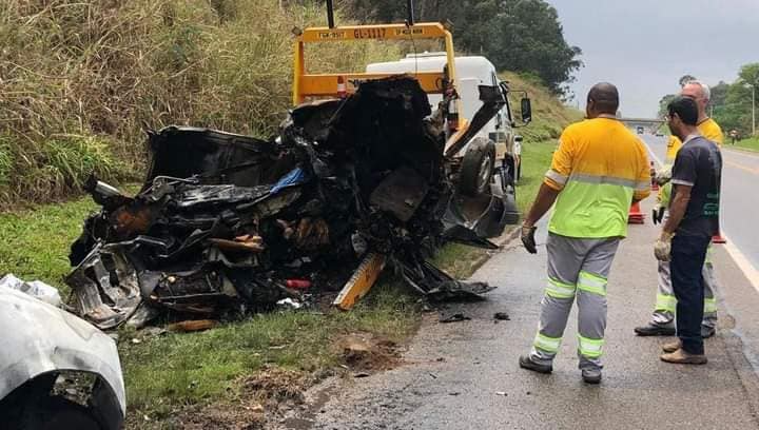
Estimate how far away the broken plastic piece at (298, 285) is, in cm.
670.7
